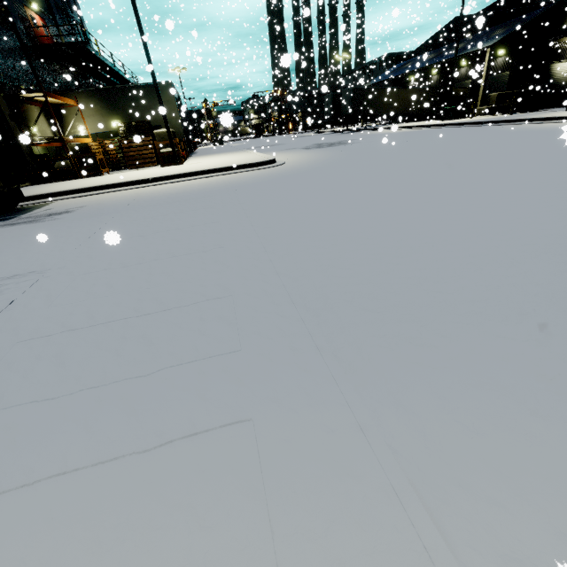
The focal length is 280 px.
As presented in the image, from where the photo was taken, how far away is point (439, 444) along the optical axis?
131 cm

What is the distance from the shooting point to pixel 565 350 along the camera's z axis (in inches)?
66.7

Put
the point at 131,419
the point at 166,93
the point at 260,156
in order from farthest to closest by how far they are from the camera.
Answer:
the point at 166,93, the point at 260,156, the point at 131,419

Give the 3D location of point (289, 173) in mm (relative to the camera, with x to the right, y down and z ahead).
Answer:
(198, -3796, 9758)

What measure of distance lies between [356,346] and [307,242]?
2084 mm

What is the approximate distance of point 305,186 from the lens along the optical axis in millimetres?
7270

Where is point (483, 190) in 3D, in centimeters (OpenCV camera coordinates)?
(355, -166, 504)

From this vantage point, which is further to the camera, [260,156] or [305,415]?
[260,156]

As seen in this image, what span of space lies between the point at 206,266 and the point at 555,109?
3585 cm

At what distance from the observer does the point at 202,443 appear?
143cm

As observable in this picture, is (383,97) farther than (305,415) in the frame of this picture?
Yes

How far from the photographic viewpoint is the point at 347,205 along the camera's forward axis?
512 centimetres

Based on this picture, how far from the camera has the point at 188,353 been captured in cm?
205

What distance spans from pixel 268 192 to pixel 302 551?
6907mm

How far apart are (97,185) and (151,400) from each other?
39.3 feet

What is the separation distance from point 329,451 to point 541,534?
2.55 ft

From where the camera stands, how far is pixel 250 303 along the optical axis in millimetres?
2568

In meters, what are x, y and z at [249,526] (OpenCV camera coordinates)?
(-0.13, 0.95, 1.11)

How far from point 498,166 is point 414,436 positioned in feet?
25.7

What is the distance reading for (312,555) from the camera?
1020 mm

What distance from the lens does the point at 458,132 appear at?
16.6m

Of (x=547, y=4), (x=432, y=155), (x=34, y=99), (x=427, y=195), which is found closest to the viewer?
(x=427, y=195)

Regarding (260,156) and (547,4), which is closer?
(260,156)
